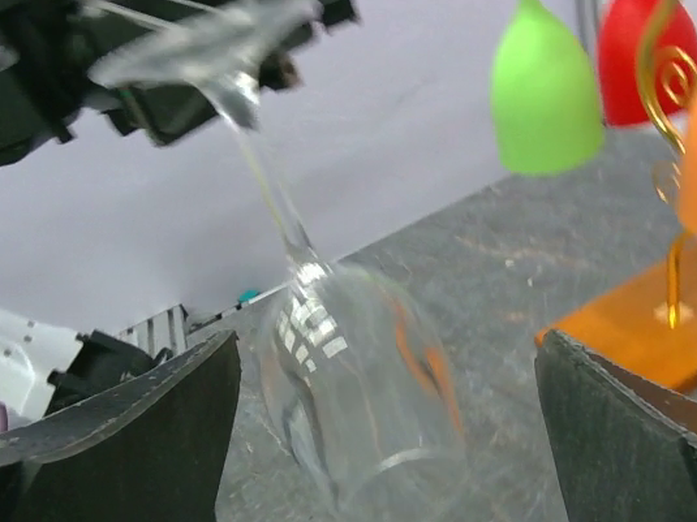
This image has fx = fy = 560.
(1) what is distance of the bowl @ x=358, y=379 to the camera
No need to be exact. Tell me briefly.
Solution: The bowl @ x=358, y=379 sits about 186 mm away.
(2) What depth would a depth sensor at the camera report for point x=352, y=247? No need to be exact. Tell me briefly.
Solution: Close to 866 mm.
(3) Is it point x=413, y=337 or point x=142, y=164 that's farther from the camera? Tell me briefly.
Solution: Point x=142, y=164 is more distant.
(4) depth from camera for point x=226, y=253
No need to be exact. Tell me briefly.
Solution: Its depth is about 811 mm.
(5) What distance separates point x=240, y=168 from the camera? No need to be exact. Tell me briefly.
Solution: About 769 mm.
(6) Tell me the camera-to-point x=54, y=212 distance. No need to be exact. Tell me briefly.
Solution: 721 mm, roughly.
